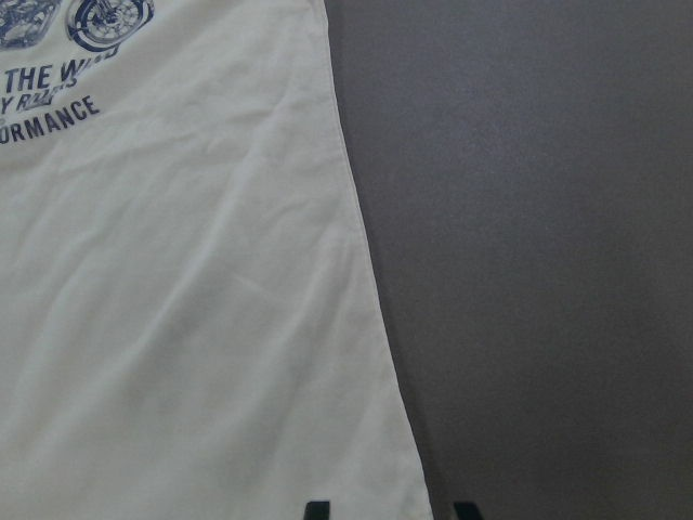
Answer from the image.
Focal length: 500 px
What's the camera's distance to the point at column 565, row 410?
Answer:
18.9 cm.
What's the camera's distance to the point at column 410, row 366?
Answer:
20.0 cm.
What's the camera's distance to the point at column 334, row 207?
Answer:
23.1 cm.
